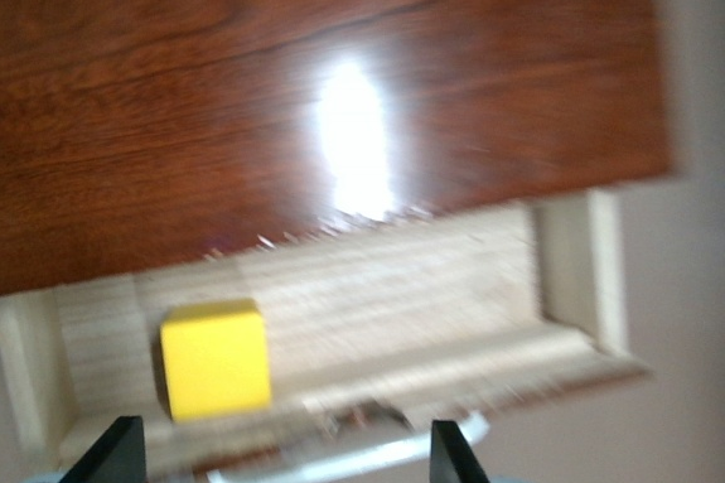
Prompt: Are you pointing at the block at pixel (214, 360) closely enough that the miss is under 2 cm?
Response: No.

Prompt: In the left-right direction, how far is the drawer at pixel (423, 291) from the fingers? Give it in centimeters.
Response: right: 7.4

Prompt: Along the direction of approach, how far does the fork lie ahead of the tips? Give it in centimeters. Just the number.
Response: No fork visible.

